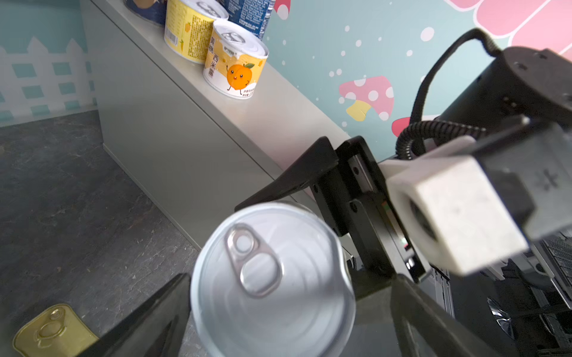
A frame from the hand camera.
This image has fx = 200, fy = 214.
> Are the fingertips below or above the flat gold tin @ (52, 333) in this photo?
above
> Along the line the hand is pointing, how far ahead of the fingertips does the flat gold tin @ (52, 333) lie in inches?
3.8 inches
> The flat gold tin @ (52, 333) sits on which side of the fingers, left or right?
left
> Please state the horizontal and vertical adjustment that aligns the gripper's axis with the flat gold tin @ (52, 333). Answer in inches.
left 12.9 inches / down 8.8 inches
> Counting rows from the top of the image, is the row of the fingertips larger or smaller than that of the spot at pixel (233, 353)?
smaller
